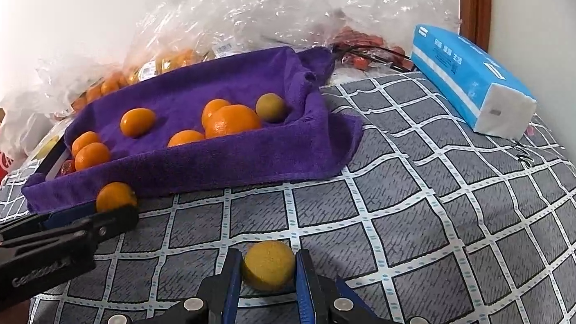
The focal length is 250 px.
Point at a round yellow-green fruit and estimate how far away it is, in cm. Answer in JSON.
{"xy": [269, 261], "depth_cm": 10.7}
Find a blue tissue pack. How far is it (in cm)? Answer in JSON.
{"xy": [444, 58], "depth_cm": 18.6}
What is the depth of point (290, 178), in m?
0.169
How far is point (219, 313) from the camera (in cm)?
7.2
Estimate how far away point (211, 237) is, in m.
0.153
